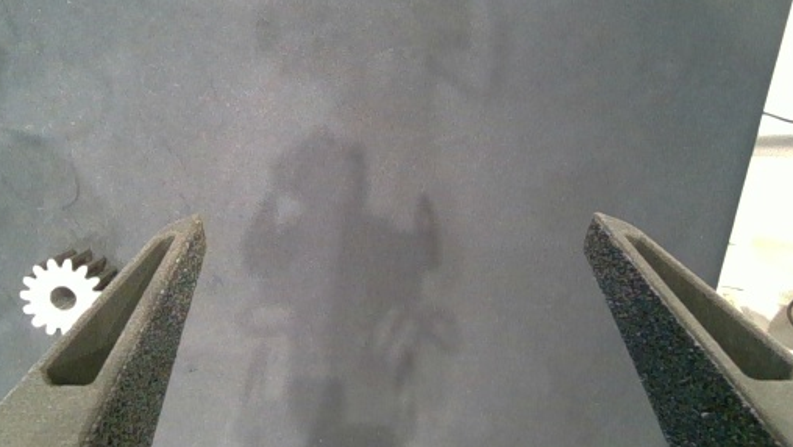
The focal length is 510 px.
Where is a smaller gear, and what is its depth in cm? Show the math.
Pixel: (66, 283)
Endpoints: (32, 318), (91, 254)
Span in pixels = sqrt((91 - 32)^2 + (318 - 254)^2) = 87 px
Real span: about 5.2 cm
Depth = focal length * real span / span in pixels = 510 * 5.2 / 87 = 30.5 cm
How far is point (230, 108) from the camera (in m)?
0.320
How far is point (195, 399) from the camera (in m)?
0.360
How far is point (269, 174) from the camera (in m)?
0.330
